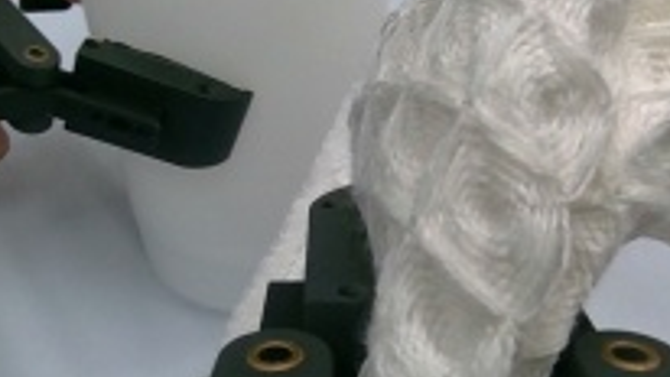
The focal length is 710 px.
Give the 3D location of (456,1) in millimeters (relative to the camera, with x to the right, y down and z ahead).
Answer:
(13, -19, 73)

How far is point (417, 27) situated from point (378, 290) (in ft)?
0.093

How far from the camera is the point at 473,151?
69 mm

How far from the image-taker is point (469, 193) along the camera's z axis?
0.226ft

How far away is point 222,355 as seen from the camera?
0.238 feet

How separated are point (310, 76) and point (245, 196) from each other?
41 millimetres

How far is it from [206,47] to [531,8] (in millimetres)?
120

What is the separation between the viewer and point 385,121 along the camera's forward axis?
3.03 inches

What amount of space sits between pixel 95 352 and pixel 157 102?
0.094m

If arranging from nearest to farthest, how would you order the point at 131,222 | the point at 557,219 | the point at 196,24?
the point at 557,219, the point at 196,24, the point at 131,222

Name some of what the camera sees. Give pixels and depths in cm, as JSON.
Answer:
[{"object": "sleeve", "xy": [577, 144], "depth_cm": 6.7}]

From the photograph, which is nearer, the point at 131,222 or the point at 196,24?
the point at 196,24

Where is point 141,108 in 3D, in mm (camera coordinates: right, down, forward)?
(-48, -20, 178)

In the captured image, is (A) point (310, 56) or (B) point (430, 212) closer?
(B) point (430, 212)

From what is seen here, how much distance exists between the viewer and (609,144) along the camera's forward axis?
0.069 m

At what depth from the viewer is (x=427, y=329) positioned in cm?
7.0

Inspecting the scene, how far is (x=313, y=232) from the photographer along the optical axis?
0.319ft

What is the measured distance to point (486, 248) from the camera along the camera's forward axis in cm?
6.8
